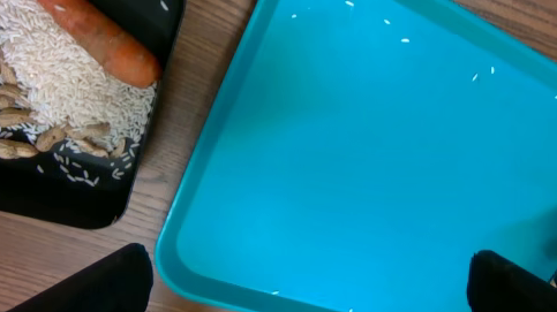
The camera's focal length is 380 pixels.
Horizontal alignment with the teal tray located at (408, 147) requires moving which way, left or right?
Pretty sure it's right.
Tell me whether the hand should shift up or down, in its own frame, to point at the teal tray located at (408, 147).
It's down.
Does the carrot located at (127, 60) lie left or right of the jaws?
left
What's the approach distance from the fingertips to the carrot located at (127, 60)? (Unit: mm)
I'd say 157 mm.
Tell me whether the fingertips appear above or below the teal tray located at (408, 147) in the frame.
The fingertips appear below the teal tray located at (408, 147) in the frame.
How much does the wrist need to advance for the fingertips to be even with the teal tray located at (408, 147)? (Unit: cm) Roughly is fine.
21 cm.
